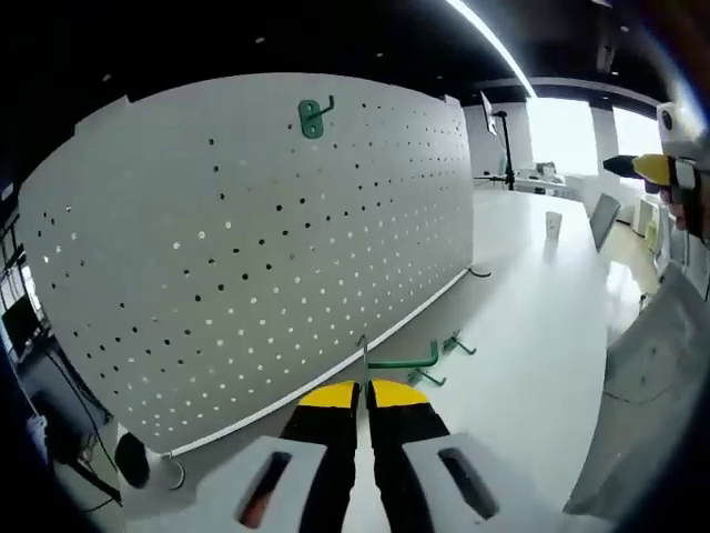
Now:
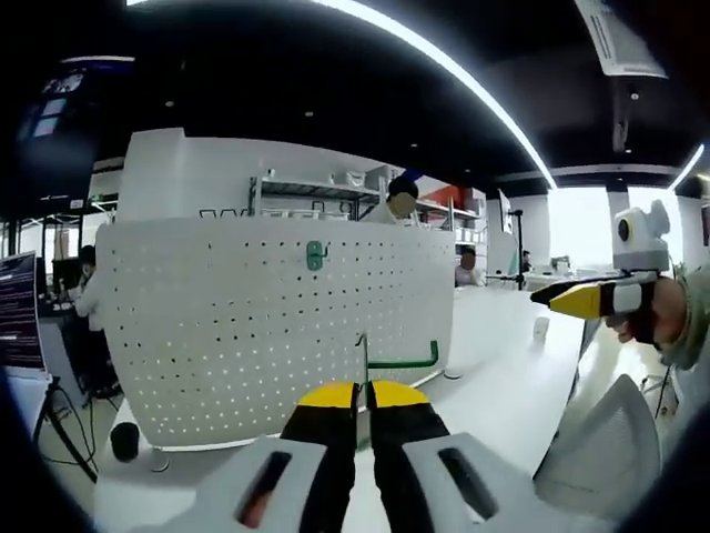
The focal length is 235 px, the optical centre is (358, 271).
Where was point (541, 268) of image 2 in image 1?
[527, 172]
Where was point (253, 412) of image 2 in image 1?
[263, 370]
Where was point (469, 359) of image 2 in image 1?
[493, 255]
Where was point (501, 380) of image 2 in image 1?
[534, 275]
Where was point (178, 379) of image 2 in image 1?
[150, 356]
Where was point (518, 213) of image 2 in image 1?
[502, 115]
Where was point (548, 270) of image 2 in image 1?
[534, 174]
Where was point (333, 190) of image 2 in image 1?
hidden
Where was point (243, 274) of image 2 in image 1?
[208, 160]
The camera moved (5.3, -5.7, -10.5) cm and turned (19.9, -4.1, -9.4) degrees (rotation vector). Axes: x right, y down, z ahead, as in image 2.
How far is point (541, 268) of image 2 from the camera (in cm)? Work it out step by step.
In image 1: (527, 172)
Lens distortion: too large to triangulate
Depth by eye ~ 298.0 cm
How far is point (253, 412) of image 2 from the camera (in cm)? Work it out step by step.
In image 1: (263, 370)
Lens distortion: too large to triangulate
Depth by eye ~ 30.0 cm
